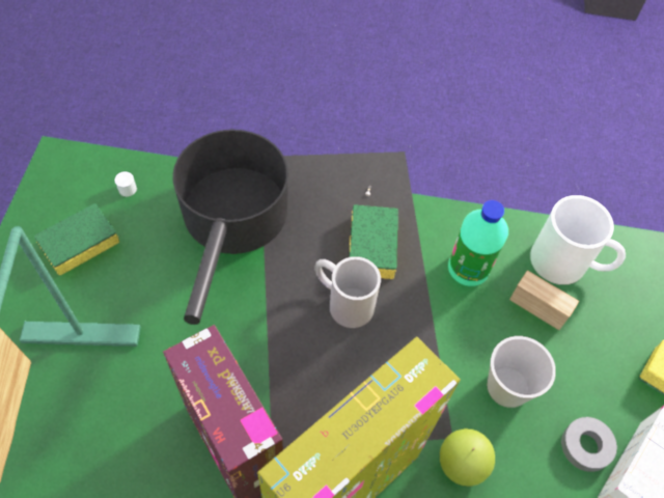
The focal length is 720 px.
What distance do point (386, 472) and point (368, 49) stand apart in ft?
6.687

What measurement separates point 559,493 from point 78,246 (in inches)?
29.93

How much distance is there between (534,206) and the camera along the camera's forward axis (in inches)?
89.77

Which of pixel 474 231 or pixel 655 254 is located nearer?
pixel 474 231

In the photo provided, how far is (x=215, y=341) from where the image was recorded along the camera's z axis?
82.5 centimetres

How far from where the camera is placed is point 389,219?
1.113 m

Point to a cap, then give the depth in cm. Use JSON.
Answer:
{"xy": [126, 184], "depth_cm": 113.4}

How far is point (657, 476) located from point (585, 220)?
0.387m

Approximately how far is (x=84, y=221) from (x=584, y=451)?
0.788 metres

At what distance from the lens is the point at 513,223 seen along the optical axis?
45.72 inches

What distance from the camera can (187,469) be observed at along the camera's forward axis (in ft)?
3.087

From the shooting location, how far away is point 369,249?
1083mm

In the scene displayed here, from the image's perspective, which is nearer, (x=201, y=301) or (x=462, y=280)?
(x=201, y=301)

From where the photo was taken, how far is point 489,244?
99.9cm

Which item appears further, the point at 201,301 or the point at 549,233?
the point at 549,233

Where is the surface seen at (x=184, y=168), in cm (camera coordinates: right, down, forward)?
(-22.6, -12.3, 110.7)

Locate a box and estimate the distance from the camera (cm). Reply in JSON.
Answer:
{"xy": [224, 410], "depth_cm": 78.5}

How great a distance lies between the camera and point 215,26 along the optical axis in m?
2.629

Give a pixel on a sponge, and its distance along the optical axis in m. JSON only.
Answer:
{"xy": [376, 237], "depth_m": 1.095}

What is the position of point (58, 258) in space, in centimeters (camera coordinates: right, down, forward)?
(-39.8, 1.4, 105.8)
